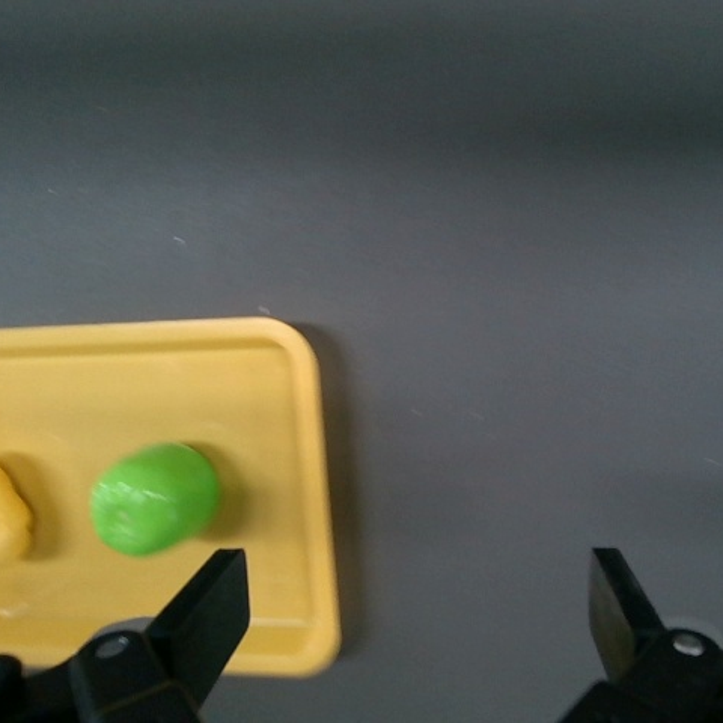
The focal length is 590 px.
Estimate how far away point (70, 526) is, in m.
0.467
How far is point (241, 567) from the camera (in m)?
0.149
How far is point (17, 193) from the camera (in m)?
0.434
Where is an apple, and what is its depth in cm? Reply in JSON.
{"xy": [152, 497], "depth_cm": 38.2}
